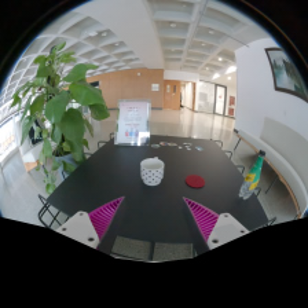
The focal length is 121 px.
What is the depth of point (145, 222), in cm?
30.8
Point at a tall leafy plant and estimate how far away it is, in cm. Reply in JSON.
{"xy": [58, 110], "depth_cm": 37.2}
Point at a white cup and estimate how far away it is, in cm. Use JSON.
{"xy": [151, 171], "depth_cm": 42.7}
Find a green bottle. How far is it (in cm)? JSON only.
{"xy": [252, 175], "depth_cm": 32.3}
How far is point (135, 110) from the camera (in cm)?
80.2
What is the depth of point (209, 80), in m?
5.77
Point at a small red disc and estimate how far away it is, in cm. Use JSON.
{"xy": [194, 180], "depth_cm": 48.9}
